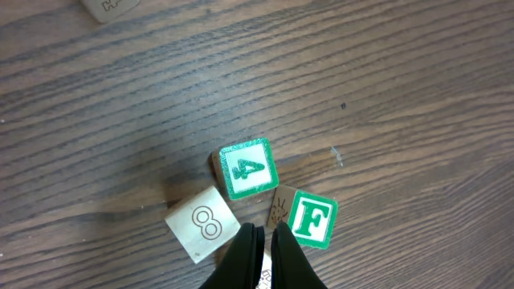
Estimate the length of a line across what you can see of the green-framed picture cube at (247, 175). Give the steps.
Physical size ≈ 2.9 cm
Edges: (239, 144), (252, 194)
Size in pixels = √((252 - 239)² + (194 - 144)²) = 52 px
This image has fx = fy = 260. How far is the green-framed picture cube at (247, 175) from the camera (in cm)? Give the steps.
Distance = focal length × physical size / size in pixels = 260 × 2.9 / 52 = 14.5 cm
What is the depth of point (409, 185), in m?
0.213
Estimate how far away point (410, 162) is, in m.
0.214
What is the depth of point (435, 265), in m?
0.216
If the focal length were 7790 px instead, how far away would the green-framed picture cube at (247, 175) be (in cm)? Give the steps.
Distance = focal length × physical size / size in pixels = 7790 × 2.9 / 52 = 434.4 cm
